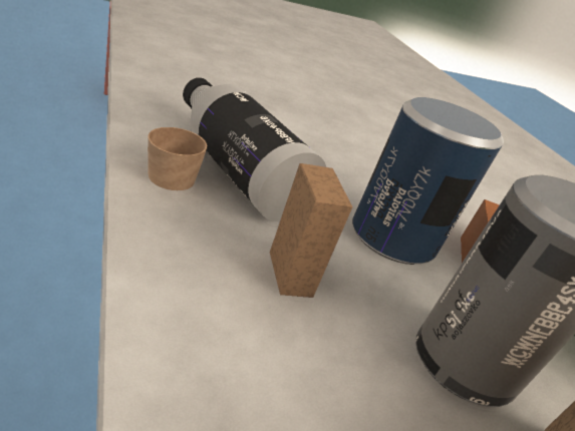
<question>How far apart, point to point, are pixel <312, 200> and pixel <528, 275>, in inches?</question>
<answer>4.5</answer>
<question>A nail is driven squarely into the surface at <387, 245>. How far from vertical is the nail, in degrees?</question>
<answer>90</answer>
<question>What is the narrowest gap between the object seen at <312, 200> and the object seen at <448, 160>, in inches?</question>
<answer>2.4</answer>
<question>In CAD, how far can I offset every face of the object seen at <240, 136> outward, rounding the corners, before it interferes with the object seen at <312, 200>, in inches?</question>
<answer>1.3</answer>
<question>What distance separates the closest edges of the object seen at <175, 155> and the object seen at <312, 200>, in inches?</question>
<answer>3.4</answer>
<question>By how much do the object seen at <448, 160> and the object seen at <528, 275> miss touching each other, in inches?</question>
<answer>2.4</answer>
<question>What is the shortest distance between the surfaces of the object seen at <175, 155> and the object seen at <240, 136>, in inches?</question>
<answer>0.4</answer>
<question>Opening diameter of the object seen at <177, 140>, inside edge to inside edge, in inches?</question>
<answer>1.7</answer>
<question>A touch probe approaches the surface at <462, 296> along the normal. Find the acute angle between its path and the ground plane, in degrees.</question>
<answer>0</answer>
